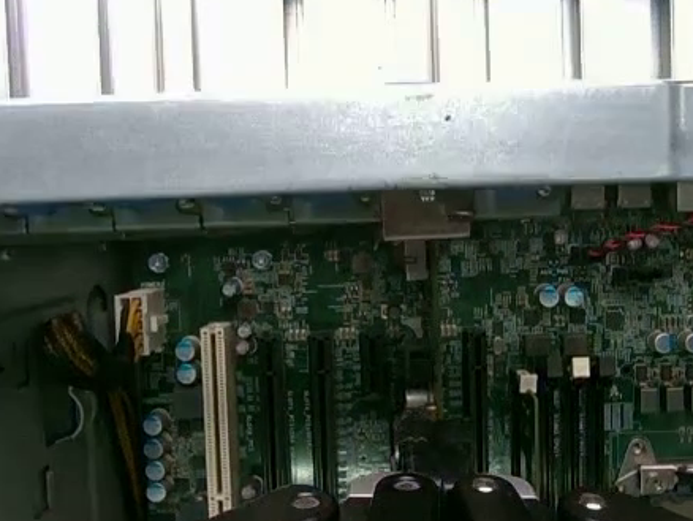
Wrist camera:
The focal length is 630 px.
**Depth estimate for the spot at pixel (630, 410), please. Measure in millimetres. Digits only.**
247

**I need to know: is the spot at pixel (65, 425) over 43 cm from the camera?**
No.

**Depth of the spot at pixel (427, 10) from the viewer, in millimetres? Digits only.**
265

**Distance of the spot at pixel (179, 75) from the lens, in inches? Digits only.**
10.7

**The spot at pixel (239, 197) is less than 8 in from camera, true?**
Yes.

